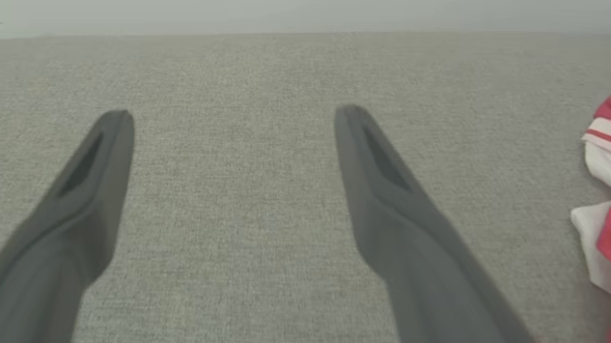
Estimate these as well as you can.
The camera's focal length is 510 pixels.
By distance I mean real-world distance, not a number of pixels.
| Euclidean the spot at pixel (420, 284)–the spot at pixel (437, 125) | 26.8cm. |
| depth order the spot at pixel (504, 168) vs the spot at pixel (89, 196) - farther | The spot at pixel (504, 168). |
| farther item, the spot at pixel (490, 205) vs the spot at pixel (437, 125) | The spot at pixel (437, 125). |
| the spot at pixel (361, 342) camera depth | 21.8cm. |
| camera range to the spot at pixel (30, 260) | 7.0cm. |
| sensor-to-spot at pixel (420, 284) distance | 7.3cm. |
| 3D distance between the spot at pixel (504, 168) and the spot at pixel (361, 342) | 13.9cm. |
